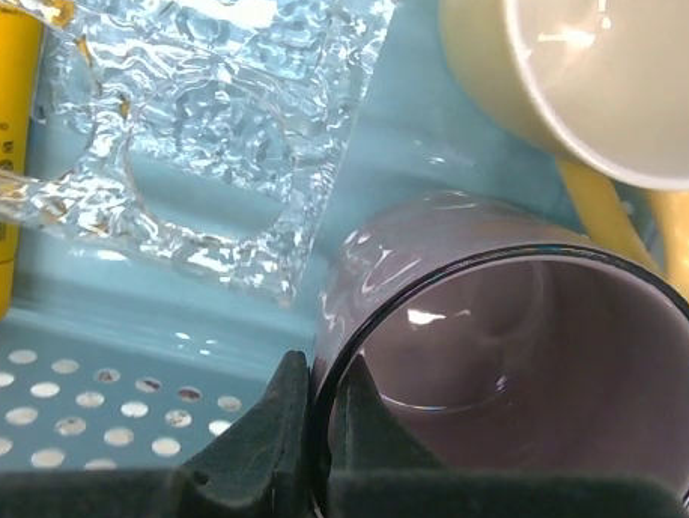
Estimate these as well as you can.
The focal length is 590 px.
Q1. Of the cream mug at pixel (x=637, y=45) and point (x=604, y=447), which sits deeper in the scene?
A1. The cream mug at pixel (x=637, y=45).

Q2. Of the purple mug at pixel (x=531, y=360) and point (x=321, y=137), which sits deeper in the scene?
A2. The purple mug at pixel (x=531, y=360).

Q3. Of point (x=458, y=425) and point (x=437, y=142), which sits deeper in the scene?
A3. Point (x=437, y=142).

